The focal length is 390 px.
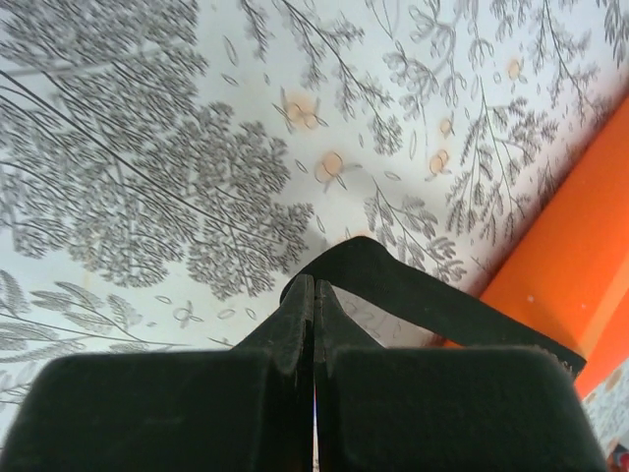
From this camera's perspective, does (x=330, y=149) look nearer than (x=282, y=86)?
No

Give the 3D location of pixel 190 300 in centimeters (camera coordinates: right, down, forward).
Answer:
(-5.2, 2.7, 16.5)

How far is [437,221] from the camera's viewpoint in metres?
0.225

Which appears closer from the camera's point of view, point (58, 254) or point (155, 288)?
point (58, 254)

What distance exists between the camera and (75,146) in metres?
0.125

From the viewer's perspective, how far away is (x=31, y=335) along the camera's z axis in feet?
0.455

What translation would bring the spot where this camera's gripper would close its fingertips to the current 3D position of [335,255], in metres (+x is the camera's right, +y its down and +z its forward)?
(0.011, -0.010, 0.045)

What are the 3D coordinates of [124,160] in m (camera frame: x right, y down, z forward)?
(-0.065, -0.026, 0.133)

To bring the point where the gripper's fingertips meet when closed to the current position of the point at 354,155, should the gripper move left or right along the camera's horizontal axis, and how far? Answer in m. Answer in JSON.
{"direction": "right", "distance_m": 0.019}

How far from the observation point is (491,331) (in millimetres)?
239

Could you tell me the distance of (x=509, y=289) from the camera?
10.18 inches

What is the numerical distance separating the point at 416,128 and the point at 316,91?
0.060 metres

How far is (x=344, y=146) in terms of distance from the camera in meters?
0.175

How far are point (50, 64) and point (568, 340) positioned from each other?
29.3 centimetres

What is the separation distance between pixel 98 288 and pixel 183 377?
13.2 centimetres

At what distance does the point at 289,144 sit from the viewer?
0.530 feet

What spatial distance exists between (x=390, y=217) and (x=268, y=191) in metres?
0.073

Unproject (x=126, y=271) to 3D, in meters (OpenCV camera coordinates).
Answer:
(-0.071, 0.013, 0.147)

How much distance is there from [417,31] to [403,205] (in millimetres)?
83

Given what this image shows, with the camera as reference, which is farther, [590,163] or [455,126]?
[590,163]

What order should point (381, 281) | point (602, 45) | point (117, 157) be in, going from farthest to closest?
point (602, 45) > point (381, 281) > point (117, 157)

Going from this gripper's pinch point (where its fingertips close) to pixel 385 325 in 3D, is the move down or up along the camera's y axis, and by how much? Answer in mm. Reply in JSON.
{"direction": "down", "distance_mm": 36}

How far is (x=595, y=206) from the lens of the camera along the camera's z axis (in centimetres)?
24.9

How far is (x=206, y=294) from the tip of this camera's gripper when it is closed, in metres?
0.050

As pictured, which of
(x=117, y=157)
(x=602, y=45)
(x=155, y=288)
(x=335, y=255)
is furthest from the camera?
(x=602, y=45)

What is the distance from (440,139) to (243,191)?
0.111m

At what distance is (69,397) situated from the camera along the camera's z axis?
0.031 metres
